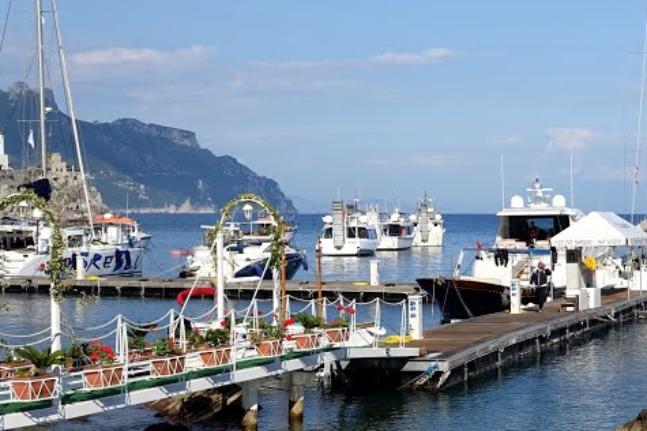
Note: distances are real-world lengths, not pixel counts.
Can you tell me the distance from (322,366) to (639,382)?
1188 cm

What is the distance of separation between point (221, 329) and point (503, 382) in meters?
13.2

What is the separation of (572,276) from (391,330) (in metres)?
9.59

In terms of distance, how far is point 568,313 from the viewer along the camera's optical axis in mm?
51439

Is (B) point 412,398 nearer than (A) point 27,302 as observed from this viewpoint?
Yes

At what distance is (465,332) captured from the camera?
44320 millimetres

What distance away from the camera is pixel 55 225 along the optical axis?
26621 millimetres

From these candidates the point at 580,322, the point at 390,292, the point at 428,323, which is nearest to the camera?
the point at 580,322

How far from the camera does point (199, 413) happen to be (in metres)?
32.3

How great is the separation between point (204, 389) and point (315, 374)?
7.51 meters

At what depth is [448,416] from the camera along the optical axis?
109 ft

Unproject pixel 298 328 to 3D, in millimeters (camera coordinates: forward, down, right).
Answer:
(32815, 3140, -673)

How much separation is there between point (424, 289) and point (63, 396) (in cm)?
4868

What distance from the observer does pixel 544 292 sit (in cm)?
5582

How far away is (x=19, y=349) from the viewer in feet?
79.0

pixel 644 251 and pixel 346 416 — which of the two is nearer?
pixel 346 416

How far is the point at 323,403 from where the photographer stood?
34954 millimetres

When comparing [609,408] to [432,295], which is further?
[432,295]

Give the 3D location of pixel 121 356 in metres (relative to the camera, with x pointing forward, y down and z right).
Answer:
(25.62, 3.05, -4.34)

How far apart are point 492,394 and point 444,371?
1718mm

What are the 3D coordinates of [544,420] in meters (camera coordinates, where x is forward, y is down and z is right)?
(32.33, 5.71, 6.14)

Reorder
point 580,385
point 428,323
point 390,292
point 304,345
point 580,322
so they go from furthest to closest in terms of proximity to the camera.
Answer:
point 390,292 → point 428,323 → point 580,322 → point 580,385 → point 304,345

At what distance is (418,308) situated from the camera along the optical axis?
131ft
